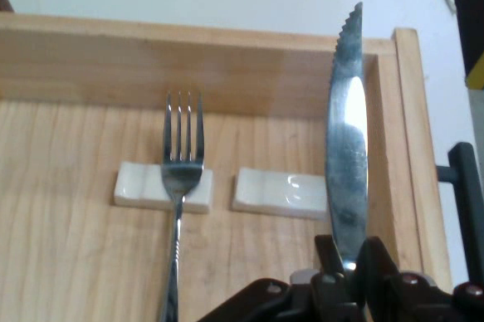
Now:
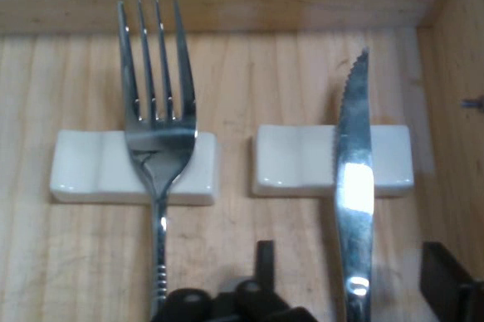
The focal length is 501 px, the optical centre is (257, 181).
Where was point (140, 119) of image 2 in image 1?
[171, 158]
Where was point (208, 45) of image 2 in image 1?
[213, 119]
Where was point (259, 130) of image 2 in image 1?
[240, 170]
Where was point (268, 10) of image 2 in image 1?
[251, 102]
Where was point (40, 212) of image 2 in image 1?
[103, 209]
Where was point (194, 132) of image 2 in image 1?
[202, 167]
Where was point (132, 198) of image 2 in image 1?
[160, 205]
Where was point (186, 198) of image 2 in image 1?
[193, 207]
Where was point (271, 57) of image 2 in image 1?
[250, 130]
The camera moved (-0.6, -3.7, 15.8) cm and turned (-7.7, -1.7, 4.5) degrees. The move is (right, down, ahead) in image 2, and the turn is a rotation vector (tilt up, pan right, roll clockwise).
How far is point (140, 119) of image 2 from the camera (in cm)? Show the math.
In image 1: (171, 158)
Lens distortion: small
Corrected for the turn = (171, 158) rotated by (7.7, 1.7, -4.5) degrees = (181, 96)
Parallax in x = 181 − 140 = 41 px
Pixels from centre = 181 − 257 = -76 px
Depth = (focal length × move right − pixels from centre × move ahead) ÷ parallax = (501 × (-0.6) − (-76) × 15.8) ÷ 41 = (-300.6 − (-1200.8)) ÷ 41 = 900.2 ÷ 41 = 22.0 cm
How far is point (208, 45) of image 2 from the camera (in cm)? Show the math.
In image 1: (213, 119)
Lens distortion: small
Corrected for the turn = (213, 119) rotated by (7.7, 1.7, -4.5) degrees = (219, 53)
Parallax in x = 219 − 208 = 11 px
Pixels from centre = 219 − 257 = -38 px
Depth = (focal length × move right − pixels from centre × move ahead) ÷ parallax = (501 × (-0.6) − (-38) × 15.8) ÷ 11 = (-300.6 − (-600.4)) ÷ 11 = 299.8 ÷ 11 = 27.3 cm
